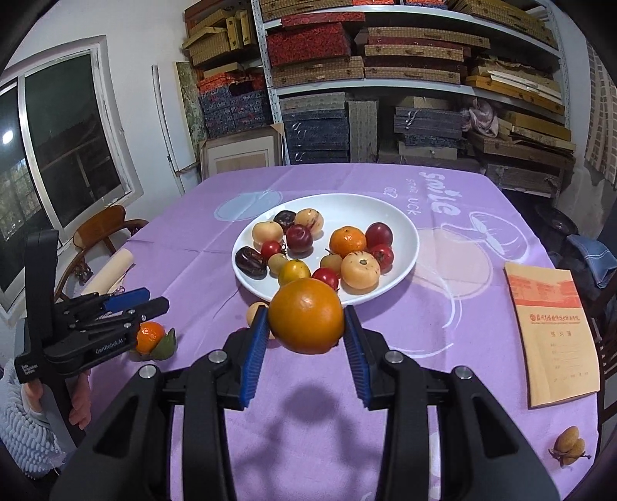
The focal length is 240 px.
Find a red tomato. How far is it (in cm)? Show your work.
Location: (324, 273)
Endpoints: (316, 270), (338, 282)
Span in the image = sqrt((338 - 316)**2 + (282 - 270)**2) = 25 px
True span ~ 2.9 cm
Distance from the camera = focal length * true span / span in the image = 240 * 2.9 / 25 = 27.8 cm
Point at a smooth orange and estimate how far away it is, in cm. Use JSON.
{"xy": [305, 312], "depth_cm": 10.0}
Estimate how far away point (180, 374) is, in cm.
6.8
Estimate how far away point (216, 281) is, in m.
0.332
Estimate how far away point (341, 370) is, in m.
0.204
